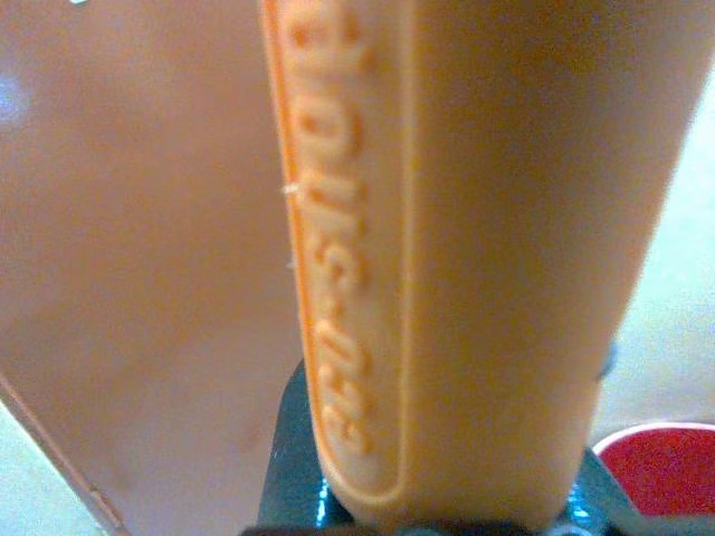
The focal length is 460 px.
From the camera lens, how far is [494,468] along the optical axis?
0.207 feet

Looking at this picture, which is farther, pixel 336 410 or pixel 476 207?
pixel 336 410

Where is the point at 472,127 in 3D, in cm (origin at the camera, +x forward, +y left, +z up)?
(4.5, -1.1, 1.4)

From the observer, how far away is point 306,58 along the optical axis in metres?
0.05

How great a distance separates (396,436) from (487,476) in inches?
0.55

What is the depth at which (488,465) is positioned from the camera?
0.06 m

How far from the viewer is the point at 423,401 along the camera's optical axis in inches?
2.40

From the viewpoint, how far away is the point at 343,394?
0.07 m

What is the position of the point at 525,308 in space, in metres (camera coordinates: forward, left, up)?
(0.053, -0.019, -0.005)

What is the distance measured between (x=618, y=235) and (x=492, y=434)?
0.099 feet

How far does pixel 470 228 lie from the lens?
0.163 ft

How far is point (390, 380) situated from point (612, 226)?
0.03 metres

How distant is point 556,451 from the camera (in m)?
0.06

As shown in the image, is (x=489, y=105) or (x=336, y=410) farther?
(x=336, y=410)

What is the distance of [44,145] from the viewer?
557 millimetres

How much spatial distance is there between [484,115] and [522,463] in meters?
0.05
